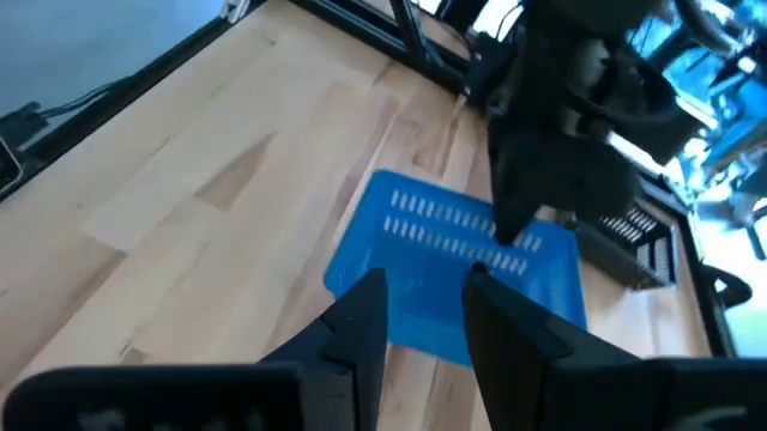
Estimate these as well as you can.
what's the side-to-side gap from the fingers to the held basket seen at (456, 263)
A rough figure will do. Reply in plain English.
Approximately 38 millimeters right.
In gripper-forward terms, how far away is the held basket seen at (456, 263) from the tips? A rough figure will do. Reply in plain English.
Something like 164 millimeters.
